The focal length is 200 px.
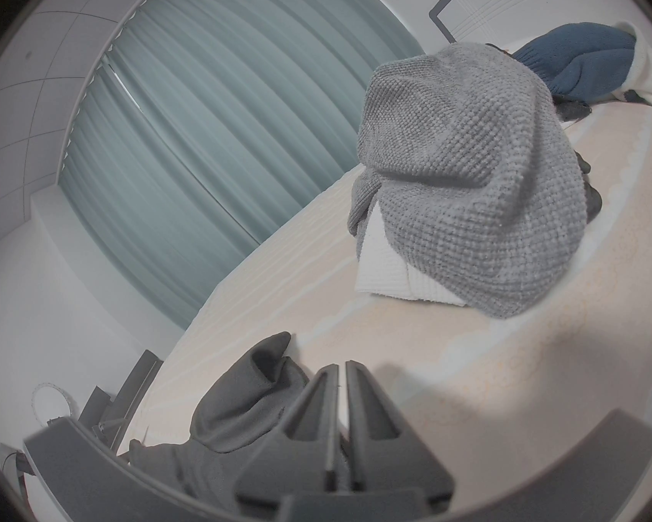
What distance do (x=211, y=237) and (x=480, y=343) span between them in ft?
5.522

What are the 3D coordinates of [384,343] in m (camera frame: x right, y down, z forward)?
(0.035, 0.050, 0.110)

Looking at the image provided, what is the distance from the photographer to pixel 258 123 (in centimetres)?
104.0

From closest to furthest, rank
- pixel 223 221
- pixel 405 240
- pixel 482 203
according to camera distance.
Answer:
1. pixel 482 203
2. pixel 405 240
3. pixel 223 221

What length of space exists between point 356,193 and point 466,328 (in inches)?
6.60

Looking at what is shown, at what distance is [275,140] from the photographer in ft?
3.575

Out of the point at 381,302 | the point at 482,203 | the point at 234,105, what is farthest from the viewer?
the point at 234,105

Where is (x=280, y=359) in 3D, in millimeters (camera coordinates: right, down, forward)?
(-37, 79, 148)

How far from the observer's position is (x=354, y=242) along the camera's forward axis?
0.810ft

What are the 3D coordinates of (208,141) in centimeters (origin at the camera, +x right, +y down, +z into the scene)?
(-78.9, -78.4, 109.0)

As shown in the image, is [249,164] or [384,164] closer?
[384,164]

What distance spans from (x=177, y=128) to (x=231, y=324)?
1.501 metres

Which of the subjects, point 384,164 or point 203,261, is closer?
point 384,164

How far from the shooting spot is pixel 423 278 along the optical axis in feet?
0.315

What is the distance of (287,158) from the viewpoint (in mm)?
1141

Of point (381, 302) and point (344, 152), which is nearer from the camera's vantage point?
point (381, 302)

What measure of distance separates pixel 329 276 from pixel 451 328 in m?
0.150

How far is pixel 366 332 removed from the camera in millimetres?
127

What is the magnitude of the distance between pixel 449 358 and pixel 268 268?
47.7 centimetres

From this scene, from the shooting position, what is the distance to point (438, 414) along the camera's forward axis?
0.204 feet

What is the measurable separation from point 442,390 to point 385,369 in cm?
3.4

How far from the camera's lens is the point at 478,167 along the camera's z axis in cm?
5.8

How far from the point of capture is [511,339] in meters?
0.061
